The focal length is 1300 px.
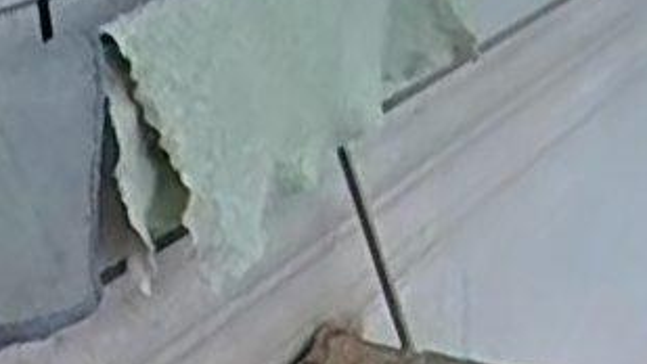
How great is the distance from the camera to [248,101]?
0.647 meters

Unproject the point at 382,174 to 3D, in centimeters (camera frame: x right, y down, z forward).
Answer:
(3.9, -0.5, 87.0)

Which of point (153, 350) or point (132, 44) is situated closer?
point (132, 44)

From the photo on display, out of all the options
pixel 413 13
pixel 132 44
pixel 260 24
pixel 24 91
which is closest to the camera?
pixel 24 91

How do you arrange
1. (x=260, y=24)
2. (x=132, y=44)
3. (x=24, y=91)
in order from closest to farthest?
(x=24, y=91) → (x=132, y=44) → (x=260, y=24)

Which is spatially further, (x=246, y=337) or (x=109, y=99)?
(x=246, y=337)

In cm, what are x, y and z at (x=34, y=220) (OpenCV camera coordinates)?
(-11.4, 1.5, 53.2)

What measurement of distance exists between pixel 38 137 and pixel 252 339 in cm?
31.3

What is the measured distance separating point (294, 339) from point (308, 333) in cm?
1.5

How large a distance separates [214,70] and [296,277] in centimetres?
23.8

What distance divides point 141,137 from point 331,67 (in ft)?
0.473

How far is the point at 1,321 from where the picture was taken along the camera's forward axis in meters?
0.532

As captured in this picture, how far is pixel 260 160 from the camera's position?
669mm

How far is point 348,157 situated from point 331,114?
8.2cm

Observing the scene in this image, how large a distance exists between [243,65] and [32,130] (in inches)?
5.57

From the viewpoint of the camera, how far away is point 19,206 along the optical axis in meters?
0.526

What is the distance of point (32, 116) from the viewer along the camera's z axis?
525 mm

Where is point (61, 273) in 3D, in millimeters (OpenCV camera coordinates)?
(-106, 37, 546)

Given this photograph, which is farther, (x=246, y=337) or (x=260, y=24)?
(x=246, y=337)

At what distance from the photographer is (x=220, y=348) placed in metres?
0.777

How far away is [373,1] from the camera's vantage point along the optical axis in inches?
28.97

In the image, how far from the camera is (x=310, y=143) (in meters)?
0.704

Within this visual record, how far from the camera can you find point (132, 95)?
583 mm
